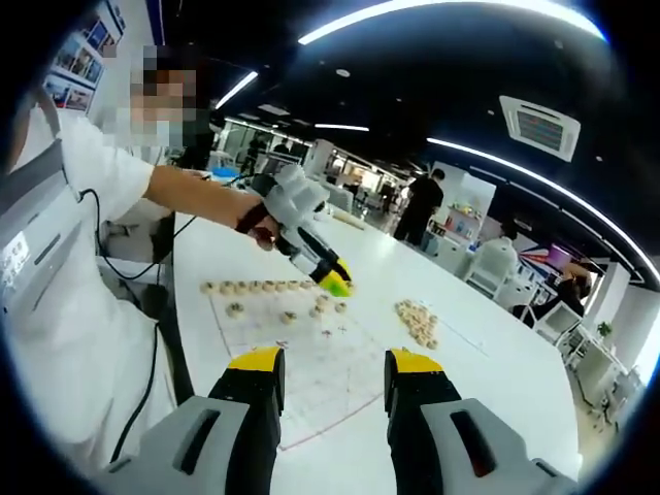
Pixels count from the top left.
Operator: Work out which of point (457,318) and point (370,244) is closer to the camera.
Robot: point (457,318)
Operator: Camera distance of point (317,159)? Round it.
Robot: around 512 cm
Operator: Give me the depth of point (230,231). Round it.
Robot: around 59 cm
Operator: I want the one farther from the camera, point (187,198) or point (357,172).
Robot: point (357,172)
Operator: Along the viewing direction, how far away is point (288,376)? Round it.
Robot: around 25 cm
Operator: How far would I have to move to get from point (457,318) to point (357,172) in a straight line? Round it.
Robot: around 488 cm
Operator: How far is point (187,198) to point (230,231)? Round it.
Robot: around 31 cm
